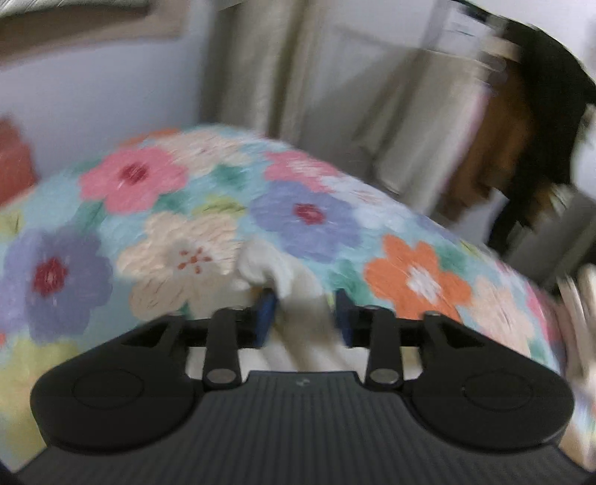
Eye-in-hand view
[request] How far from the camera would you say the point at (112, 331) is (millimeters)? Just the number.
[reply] 175
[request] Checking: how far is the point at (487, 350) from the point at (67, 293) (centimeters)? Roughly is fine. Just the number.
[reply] 29
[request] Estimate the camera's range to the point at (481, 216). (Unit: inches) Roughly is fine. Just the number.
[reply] 27
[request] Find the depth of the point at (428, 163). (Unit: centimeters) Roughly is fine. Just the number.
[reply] 61
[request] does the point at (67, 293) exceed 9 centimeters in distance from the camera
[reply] yes
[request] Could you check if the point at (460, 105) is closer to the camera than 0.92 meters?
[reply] yes
